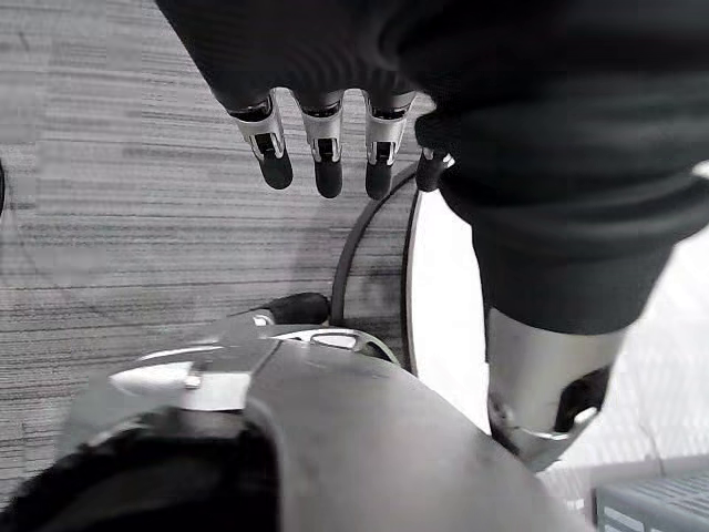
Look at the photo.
Operator: Which one is more distant from the lens: the surface at column 663, row 62 or the surface at column 298, row 21? Use a full sentence.
Robot: Measured from the camera, the farther of the surface at column 663, row 62 and the surface at column 298, row 21 is the surface at column 298, row 21.
Operator: what depth is the surface at column 458, row 141 at
Answer in cm. Use a full sentence.
Robot: Relative to the camera, the surface at column 458, row 141 sits at a depth of 6.2cm.
Operator: How far off is the surface at column 12, row 316 from whoever took this picture (cm)? Use a full sentence.
Robot: The distance between the lens and the surface at column 12, row 316 is 50.6cm.
